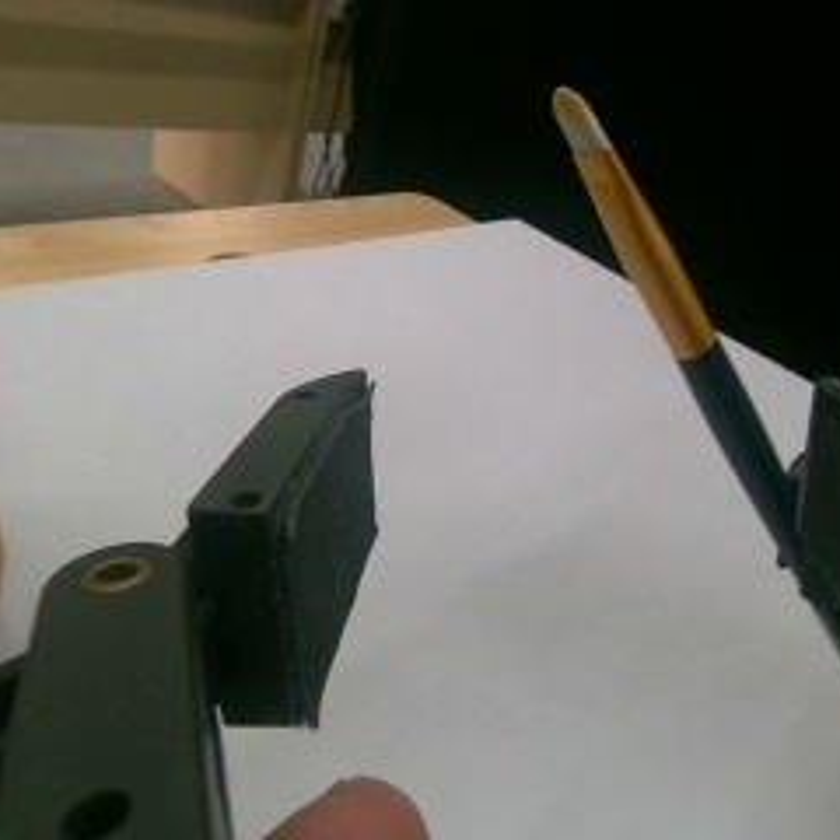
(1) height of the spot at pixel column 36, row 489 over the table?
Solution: ~0.000 meters
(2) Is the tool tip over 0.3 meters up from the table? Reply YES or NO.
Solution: NO
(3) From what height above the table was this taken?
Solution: ~0.194 meters
